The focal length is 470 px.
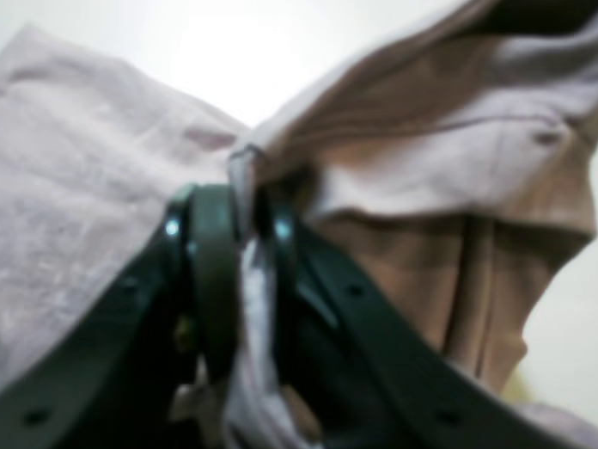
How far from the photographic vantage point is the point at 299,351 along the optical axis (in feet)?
0.299

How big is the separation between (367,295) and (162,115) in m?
0.183

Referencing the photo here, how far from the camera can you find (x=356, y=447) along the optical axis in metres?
0.071

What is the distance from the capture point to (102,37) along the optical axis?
24.6cm

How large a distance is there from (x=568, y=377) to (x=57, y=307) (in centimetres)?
24.0

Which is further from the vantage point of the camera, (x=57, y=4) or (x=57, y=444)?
(x=57, y=4)

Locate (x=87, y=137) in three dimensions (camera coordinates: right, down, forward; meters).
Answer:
(-0.103, -0.042, 0.222)

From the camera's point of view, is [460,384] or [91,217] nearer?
[460,384]

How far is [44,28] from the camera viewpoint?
9.58 inches

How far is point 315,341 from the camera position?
0.279ft

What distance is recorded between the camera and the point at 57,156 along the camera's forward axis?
0.715 ft

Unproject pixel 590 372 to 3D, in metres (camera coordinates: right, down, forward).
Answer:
(0.137, 0.071, 0.236)

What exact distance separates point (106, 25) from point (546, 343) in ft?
0.901

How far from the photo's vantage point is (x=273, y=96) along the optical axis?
25.0cm

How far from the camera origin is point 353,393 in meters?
0.071

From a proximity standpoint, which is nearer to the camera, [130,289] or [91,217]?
[130,289]

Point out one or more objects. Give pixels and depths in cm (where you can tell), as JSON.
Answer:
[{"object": "shirt", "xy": [11, 227], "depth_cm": 20.5}, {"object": "t-shirt", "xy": [253, 306]}]

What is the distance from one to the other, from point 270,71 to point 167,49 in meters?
0.056
